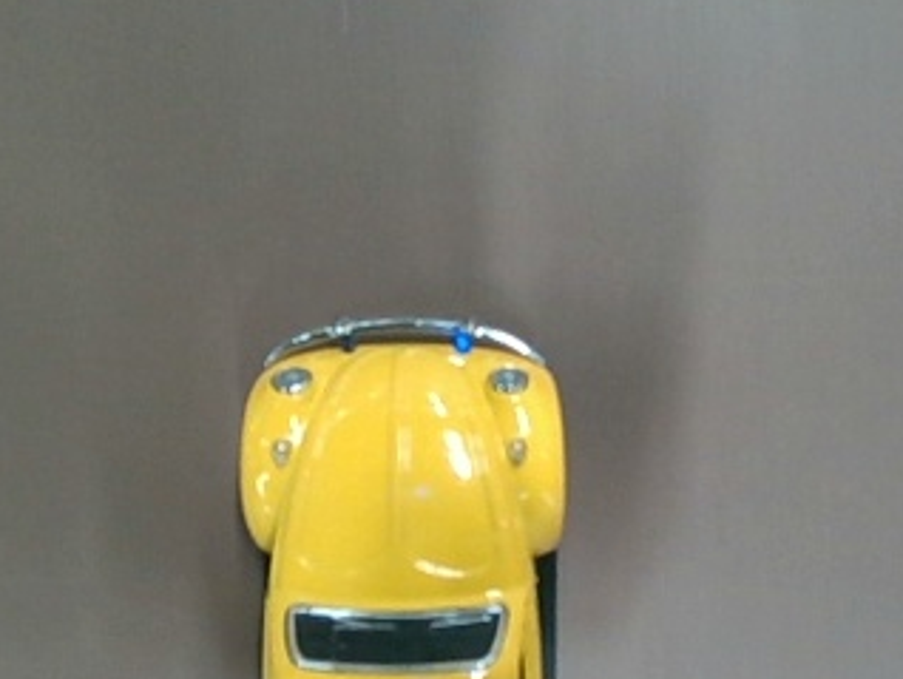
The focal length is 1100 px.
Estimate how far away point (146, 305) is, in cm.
16.5
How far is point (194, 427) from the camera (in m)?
0.167
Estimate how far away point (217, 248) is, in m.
0.164
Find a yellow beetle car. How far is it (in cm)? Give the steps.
Position in the image: (404, 444)
Opposite edges: (265, 671), (549, 671)
Size in pixels = 549 - 265 = 284 px
True size ≈ 3.7 cm
Depth = focal length * true size / size in pixels = 1100 * 3.7 / 284 = 14.3 cm
